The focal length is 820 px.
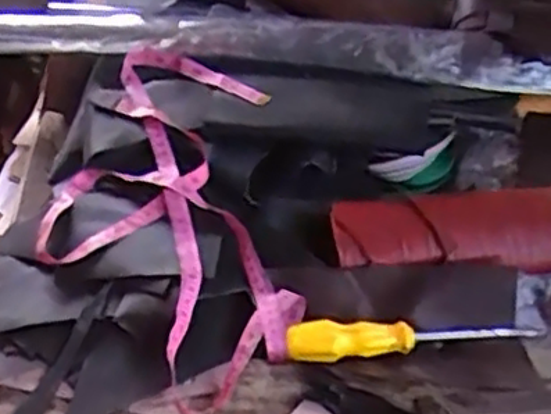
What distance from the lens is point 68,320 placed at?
639 millimetres

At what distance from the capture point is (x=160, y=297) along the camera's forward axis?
0.64 meters

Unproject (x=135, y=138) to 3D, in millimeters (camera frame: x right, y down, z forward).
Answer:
(-129, -63, 747)

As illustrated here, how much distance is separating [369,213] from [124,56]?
1.080 feet

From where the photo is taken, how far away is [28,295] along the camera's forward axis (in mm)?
657

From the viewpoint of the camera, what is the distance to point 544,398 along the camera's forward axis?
24.05 inches

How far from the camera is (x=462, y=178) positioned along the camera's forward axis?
2.623 feet

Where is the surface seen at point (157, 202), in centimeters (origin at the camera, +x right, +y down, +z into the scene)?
(-10.1, -0.4, 69.9)

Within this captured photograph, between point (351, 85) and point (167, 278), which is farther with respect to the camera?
point (351, 85)

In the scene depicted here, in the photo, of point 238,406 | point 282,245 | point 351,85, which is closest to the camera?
point 238,406

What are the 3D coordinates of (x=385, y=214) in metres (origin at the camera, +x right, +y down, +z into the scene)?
(0.091, 0.006, 0.697)

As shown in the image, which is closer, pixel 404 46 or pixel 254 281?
pixel 254 281

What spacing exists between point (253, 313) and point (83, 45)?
410 mm

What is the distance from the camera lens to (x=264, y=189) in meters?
0.72

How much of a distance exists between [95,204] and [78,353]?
146mm

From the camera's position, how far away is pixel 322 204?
710 millimetres

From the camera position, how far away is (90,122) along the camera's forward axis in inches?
30.54

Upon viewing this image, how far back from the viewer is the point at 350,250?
2.200ft

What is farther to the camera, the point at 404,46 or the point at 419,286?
the point at 404,46

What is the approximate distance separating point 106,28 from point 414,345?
46.8 centimetres

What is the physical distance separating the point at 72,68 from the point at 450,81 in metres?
0.40

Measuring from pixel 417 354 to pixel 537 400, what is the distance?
0.09m

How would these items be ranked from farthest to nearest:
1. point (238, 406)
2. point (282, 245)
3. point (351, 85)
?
point (351, 85), point (282, 245), point (238, 406)
